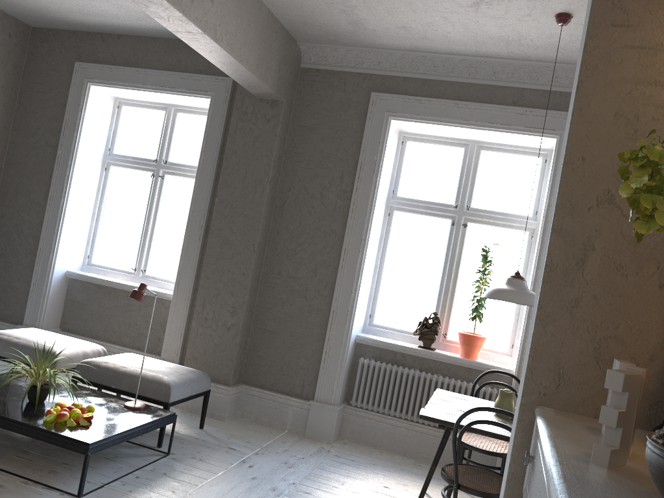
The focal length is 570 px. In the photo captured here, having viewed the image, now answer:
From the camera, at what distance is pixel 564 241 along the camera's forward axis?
1.24 meters

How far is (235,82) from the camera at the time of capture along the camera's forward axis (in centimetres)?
528

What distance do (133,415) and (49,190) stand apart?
10.1ft

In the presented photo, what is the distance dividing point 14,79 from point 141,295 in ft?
11.7

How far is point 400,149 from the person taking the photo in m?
5.22

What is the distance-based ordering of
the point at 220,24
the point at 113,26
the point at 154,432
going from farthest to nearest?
the point at 113,26
the point at 154,432
the point at 220,24

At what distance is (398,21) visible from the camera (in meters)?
4.18

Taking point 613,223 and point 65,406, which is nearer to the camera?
point 613,223

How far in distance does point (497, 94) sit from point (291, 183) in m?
1.89

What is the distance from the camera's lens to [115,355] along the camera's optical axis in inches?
176

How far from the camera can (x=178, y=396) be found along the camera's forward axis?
13.5 ft

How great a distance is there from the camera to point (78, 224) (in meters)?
5.85

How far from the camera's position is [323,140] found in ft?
16.5

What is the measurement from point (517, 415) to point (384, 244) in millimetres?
3992

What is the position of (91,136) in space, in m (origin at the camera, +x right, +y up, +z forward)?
(-2.68, 1.14, 5.82)

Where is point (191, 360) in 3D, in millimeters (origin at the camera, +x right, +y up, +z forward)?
(-1431, -963, 4975)

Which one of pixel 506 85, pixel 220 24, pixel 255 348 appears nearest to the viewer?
pixel 220 24

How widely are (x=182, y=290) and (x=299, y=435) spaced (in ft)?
5.48

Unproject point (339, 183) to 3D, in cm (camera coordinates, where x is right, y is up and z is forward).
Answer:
(-15, 57, 495)

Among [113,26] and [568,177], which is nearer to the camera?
[568,177]

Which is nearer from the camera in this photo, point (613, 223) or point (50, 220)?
point (613, 223)

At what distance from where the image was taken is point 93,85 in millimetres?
5684

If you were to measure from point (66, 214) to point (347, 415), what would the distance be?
3.38m
